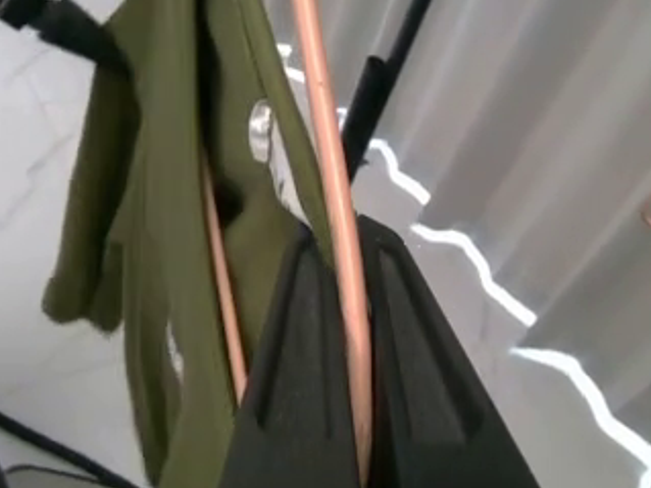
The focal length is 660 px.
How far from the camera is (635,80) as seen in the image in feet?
4.162

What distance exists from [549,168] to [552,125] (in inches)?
3.65

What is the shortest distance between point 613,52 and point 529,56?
18.3 centimetres

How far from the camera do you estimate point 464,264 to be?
1716 millimetres

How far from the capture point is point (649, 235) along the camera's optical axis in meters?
1.319

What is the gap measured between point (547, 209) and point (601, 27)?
396 mm

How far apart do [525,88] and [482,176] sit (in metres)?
0.248

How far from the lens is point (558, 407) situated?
4.910 ft

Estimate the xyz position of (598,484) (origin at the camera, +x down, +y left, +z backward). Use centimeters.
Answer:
(49.7, -56.1, -139.0)

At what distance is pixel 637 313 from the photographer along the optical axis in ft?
4.614

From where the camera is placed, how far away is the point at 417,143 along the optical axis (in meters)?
1.825

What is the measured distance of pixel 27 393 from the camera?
3.855ft

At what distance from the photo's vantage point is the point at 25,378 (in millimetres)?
1192

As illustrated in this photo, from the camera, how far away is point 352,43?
73.09 inches

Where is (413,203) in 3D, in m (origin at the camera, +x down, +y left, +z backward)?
(-0.112, -0.234, -1.828)

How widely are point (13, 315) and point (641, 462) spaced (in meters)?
1.343

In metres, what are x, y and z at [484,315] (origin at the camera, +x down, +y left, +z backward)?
(0.172, -0.379, -1.621)
